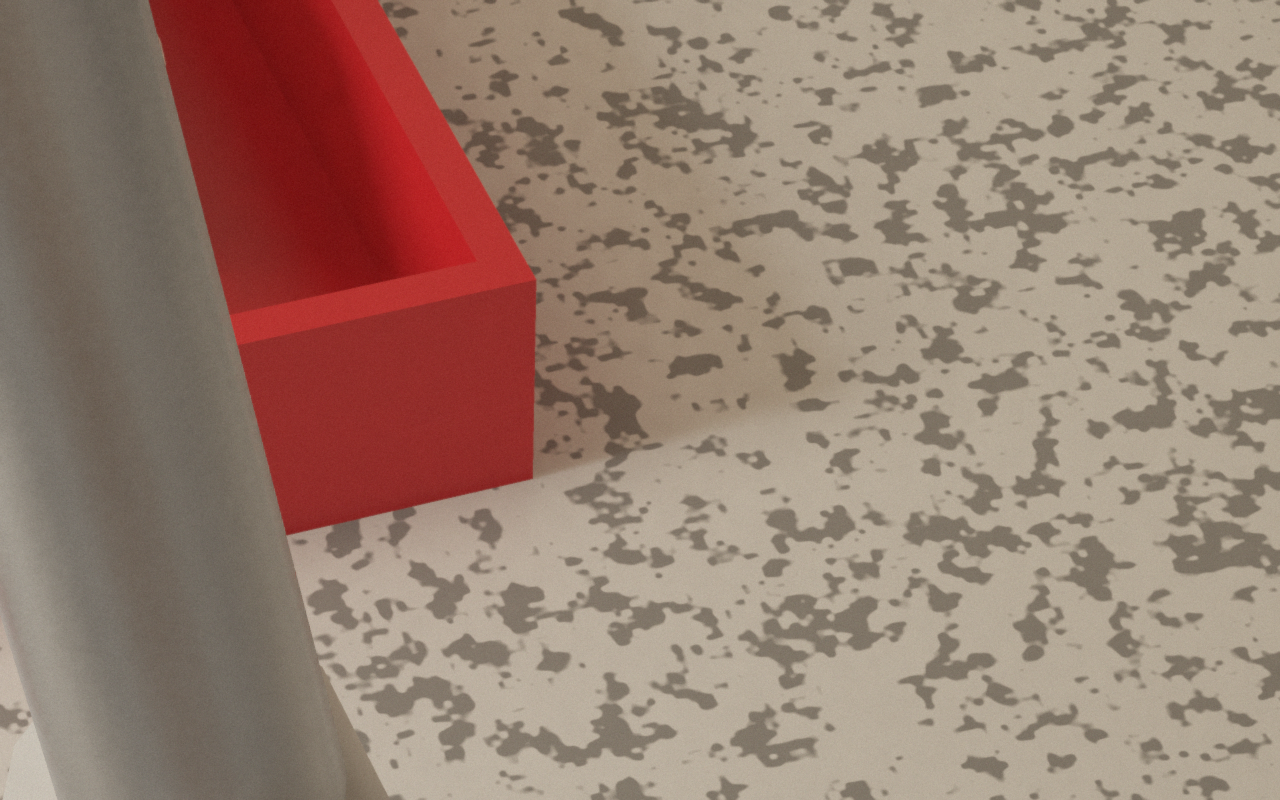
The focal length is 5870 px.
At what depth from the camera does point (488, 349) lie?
5.469ft

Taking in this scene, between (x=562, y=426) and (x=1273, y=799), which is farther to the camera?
(x=562, y=426)

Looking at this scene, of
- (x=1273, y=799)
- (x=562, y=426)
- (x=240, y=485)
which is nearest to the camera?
(x=240, y=485)

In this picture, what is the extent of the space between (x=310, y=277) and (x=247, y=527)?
45.7 centimetres

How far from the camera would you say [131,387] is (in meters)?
1.265

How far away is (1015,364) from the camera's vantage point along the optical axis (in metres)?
1.750

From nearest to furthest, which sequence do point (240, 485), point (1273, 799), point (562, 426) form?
point (240, 485) < point (1273, 799) < point (562, 426)

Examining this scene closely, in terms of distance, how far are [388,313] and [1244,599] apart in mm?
258

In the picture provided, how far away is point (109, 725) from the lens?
1336 mm

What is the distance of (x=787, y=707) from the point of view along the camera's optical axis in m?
1.635

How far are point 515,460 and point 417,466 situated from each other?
31 mm

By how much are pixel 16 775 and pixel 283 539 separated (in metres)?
0.128

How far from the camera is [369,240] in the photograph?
5.816ft

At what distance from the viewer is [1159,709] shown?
64.50 inches

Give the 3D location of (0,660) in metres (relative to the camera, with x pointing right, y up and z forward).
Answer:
(-0.179, -0.073, 1.642)

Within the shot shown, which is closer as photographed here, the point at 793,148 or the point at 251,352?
the point at 251,352

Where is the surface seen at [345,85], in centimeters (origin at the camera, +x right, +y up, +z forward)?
(-8.8, 9.4, 176.0)

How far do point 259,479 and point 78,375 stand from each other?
0.073 meters

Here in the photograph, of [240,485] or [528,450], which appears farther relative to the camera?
[528,450]

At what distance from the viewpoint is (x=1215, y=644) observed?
5.443 feet

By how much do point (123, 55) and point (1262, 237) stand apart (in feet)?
2.141

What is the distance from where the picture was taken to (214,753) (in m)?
1.344

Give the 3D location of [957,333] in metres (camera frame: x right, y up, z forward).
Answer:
(0.095, 0.020, 1.761)
